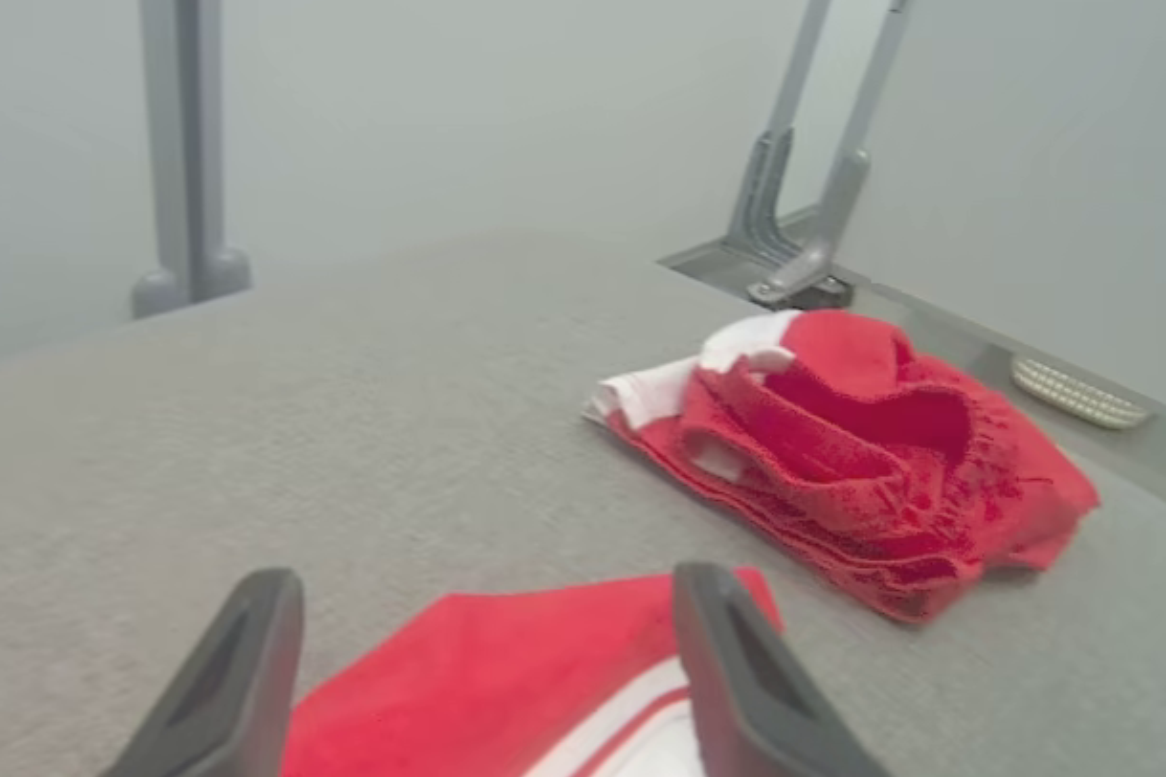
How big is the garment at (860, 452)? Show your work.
Physical size ≈ 15.6 cm
Edges: (704, 350), (1039, 569)
Apparent size = √((1039 − 704)² + (569 − 350)²) = 400 px
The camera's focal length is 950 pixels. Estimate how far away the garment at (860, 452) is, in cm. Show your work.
Depth = focal length × physical size ÷ apparent size = 950 × 15.6 ÷ 400 = 37.0 cm
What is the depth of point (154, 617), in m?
0.274
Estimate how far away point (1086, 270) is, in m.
0.854
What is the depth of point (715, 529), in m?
0.355
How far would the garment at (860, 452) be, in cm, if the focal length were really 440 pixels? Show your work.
Depth = focal length × physical size ÷ apparent size = 440 × 15.6 ÷ 400 = 17.2 cm
